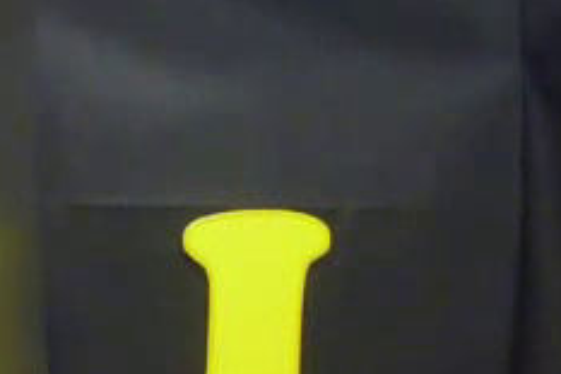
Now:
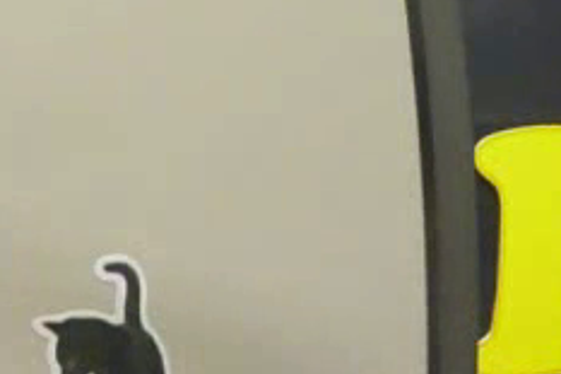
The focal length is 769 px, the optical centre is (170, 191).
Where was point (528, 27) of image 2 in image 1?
[243, 112]
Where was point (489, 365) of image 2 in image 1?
out of view
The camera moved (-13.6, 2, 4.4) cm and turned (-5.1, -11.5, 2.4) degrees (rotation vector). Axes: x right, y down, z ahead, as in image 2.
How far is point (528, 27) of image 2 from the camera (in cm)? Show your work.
In image 1: (243, 112)
Lens distortion: too large to triangulate
Depth ≈ 68.5 cm
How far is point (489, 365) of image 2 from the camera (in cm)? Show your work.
In image 1: out of view, so can't triangulate
Depth ≈ 70.1 cm
